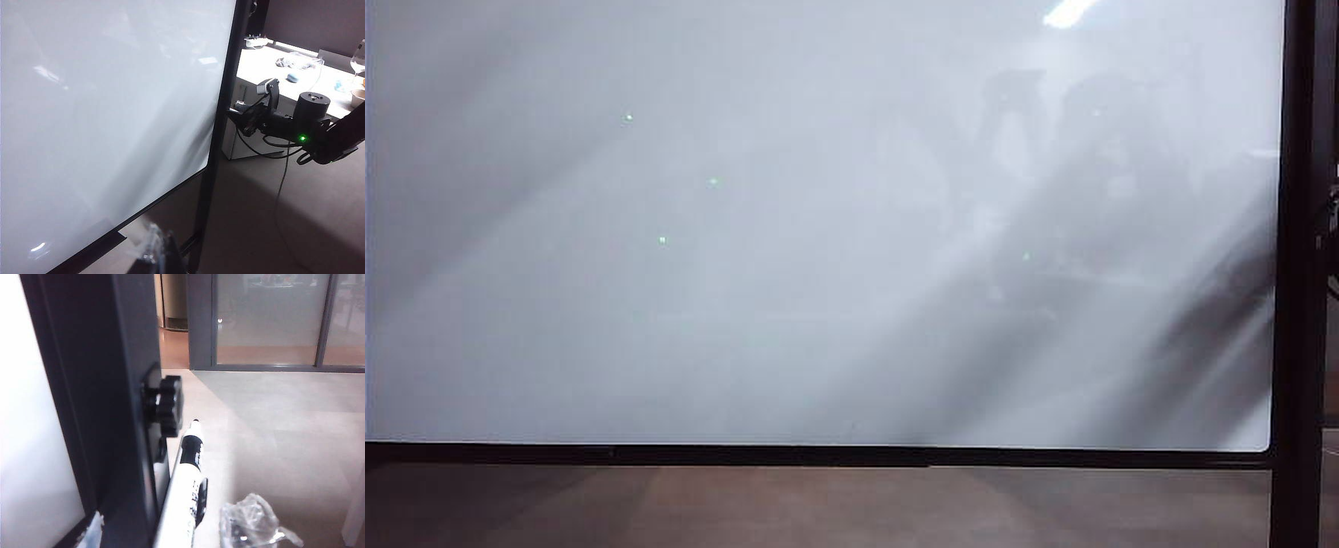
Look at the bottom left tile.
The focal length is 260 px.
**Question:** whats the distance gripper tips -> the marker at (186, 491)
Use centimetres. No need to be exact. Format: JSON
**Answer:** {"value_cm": 2}

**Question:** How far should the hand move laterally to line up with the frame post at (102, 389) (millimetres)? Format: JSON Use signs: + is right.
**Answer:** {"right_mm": -16}

